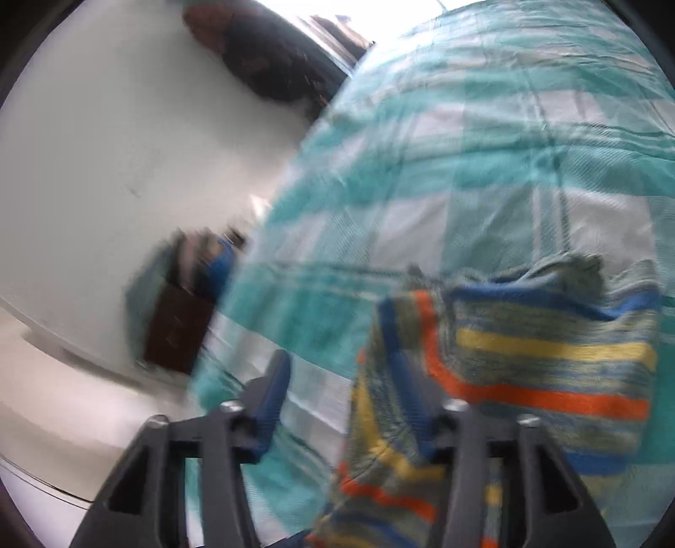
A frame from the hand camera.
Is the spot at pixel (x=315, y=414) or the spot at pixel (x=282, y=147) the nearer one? The spot at pixel (x=315, y=414)
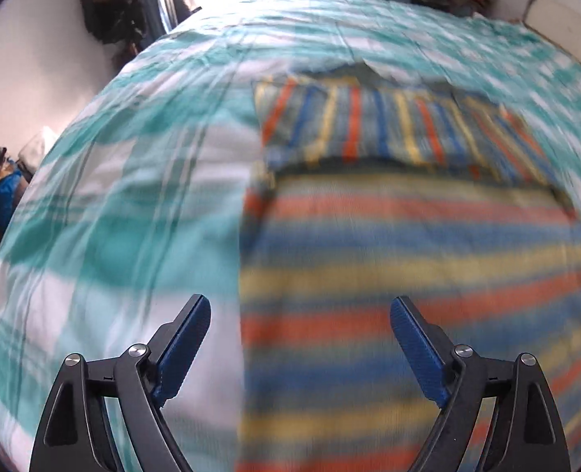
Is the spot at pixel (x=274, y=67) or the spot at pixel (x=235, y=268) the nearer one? The spot at pixel (x=235, y=268)
